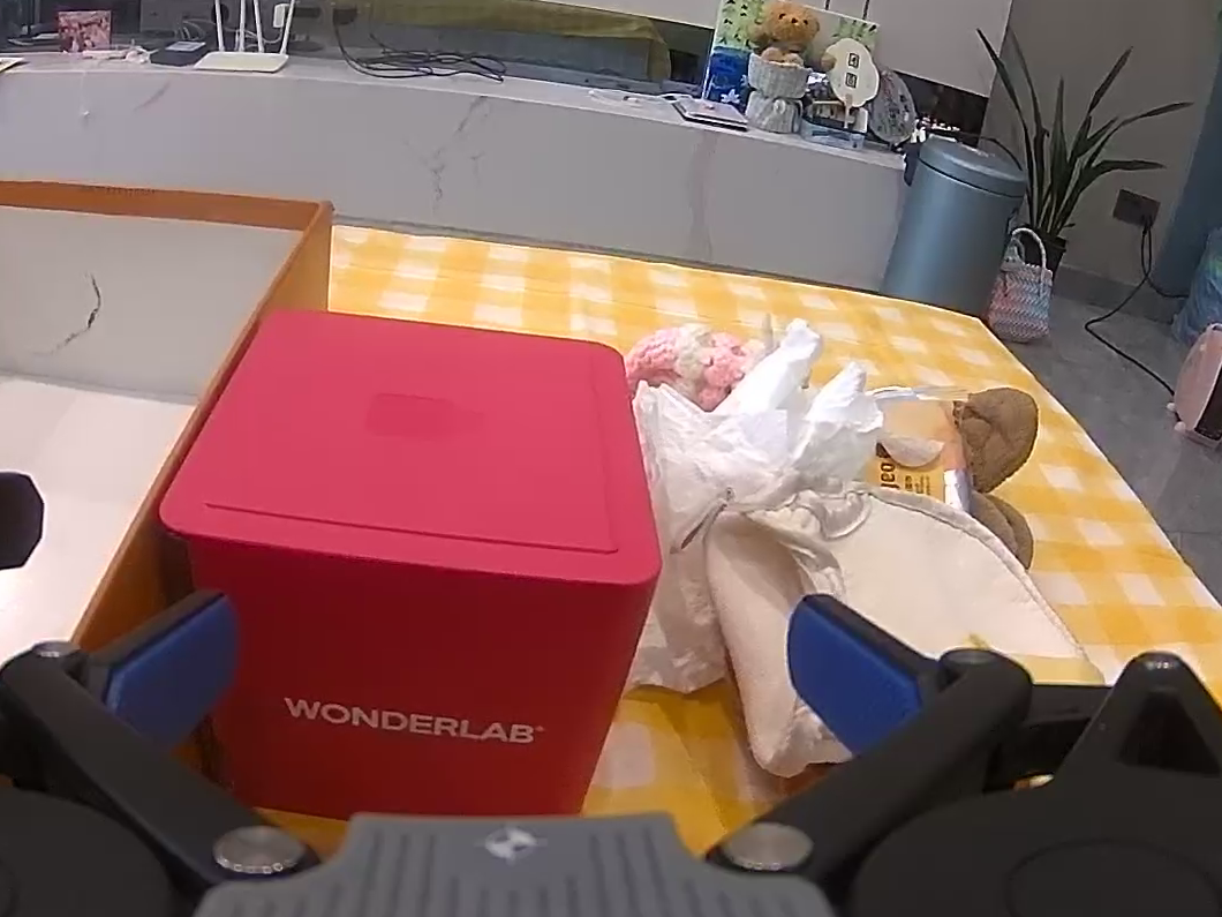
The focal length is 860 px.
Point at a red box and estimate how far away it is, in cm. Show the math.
Location: (415, 541)
Opposite edges: (186, 552), (649, 597)
Apparent span = sqrt((649 - 186)^2 + (597 - 552)^2) = 465 px
True span: about 10.4 cm
Depth = focal length * true span / apparent span = 860 * 10.4 / 465 = 19.2 cm
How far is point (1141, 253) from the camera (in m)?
2.048
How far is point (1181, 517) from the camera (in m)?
1.189
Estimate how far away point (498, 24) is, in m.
1.855
